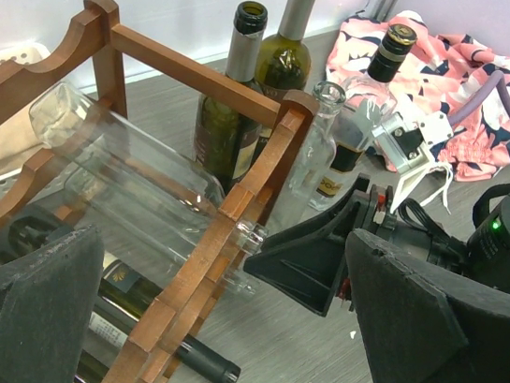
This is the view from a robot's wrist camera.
> Pushing it toward the image centre, which direction does the dark green wine bottle @ <91, 370> go: left or right?
a. right b. left
a
> To put the rack @ <99, 38> dead centre, is aiming the camera a bit more to the left the correct fix?
a. no b. yes
b
> Suppose two copies of the rack @ <99, 38> slid sideways at the same speed in opposite directions. Which way, left or right, is the one that exits the photo last going?
a. right b. left
a
